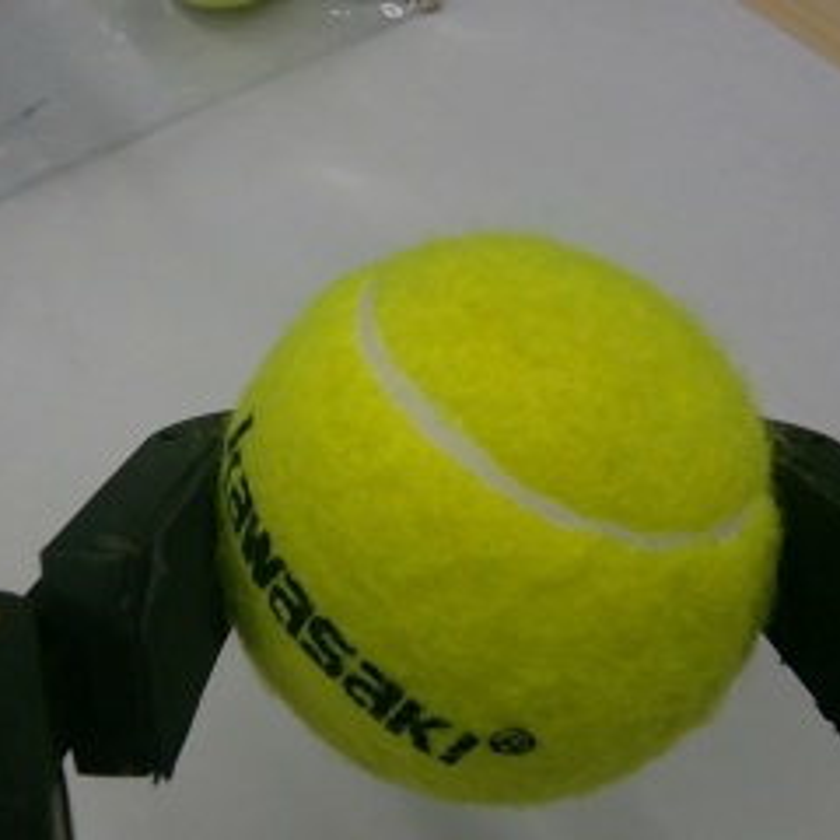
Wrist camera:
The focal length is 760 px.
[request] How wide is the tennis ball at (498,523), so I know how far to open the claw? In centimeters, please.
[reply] 5.8
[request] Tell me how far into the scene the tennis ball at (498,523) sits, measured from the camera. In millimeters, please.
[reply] 67
